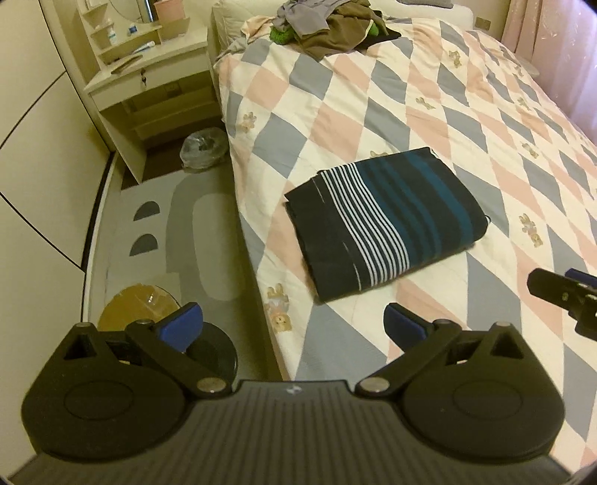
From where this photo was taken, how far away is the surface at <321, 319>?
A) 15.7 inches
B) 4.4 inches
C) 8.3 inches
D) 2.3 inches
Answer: A) 15.7 inches
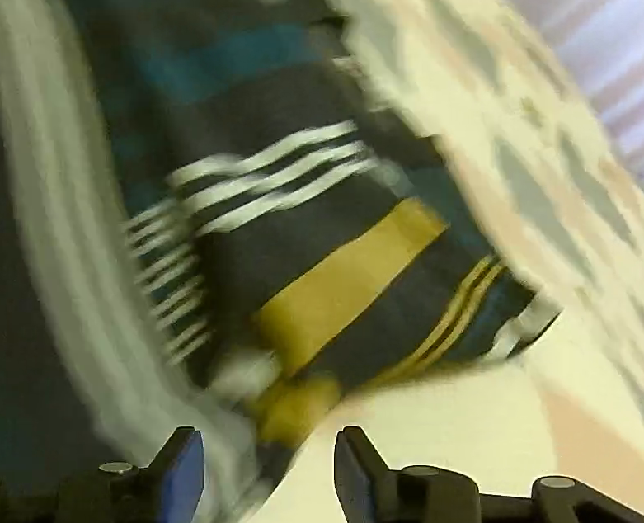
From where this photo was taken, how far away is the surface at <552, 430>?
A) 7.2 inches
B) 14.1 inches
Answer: B) 14.1 inches
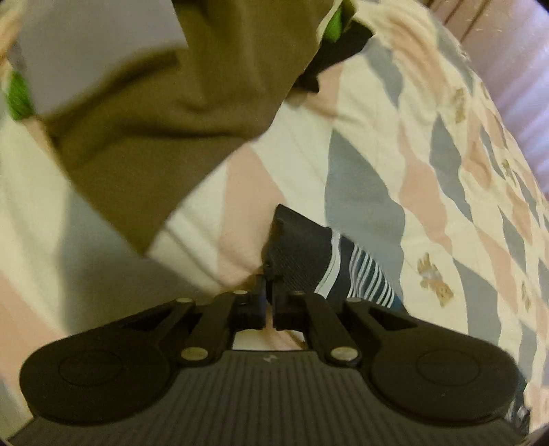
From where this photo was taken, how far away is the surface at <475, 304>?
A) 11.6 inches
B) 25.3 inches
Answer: A) 11.6 inches
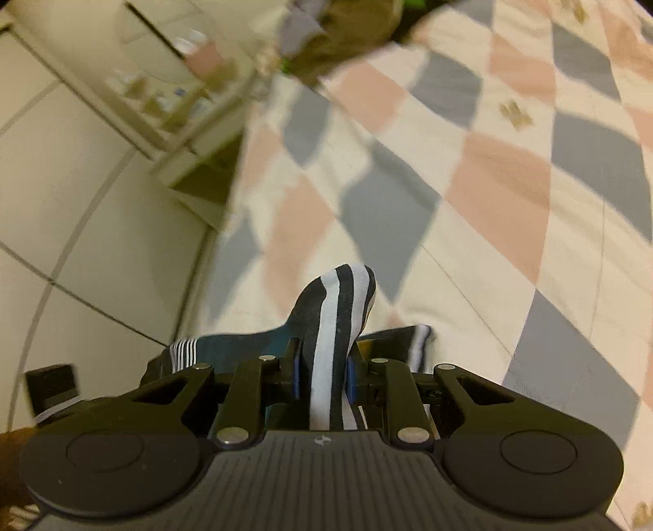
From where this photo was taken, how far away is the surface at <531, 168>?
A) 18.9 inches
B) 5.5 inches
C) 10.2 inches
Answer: C) 10.2 inches
